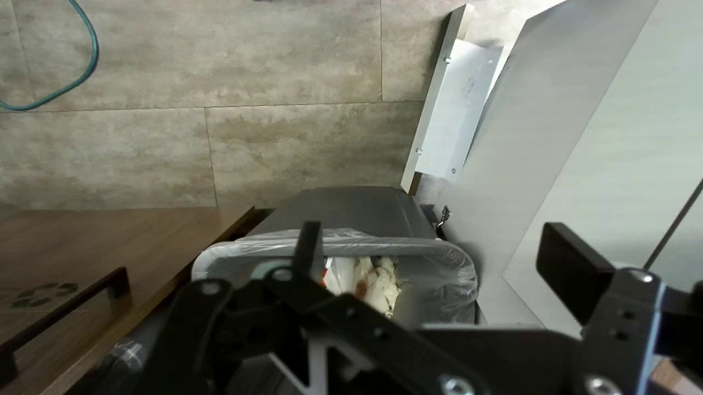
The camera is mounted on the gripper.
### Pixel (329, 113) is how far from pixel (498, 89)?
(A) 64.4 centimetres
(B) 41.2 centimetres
(B)

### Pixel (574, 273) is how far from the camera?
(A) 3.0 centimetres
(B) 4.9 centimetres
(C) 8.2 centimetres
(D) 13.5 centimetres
(D)

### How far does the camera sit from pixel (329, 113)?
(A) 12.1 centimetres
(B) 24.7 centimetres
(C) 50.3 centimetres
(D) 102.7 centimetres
(D)

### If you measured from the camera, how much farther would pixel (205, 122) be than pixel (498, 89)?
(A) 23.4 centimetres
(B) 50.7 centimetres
(A)

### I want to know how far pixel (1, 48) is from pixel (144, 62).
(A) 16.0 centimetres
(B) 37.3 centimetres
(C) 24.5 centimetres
(B)

